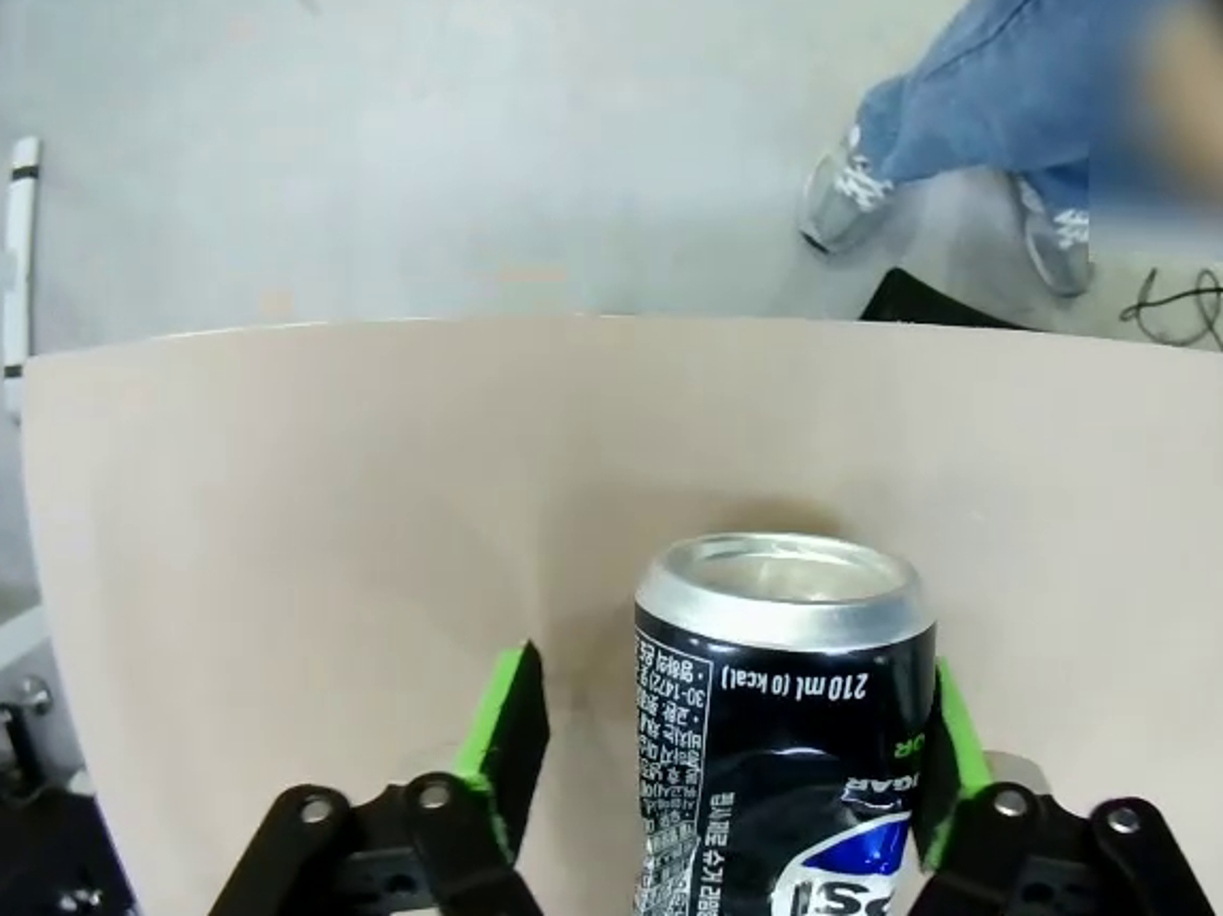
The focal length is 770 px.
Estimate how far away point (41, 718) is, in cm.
113.9
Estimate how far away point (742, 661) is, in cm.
10.9
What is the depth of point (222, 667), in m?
0.162
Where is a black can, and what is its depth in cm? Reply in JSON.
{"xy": [785, 646], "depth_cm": 10.8}
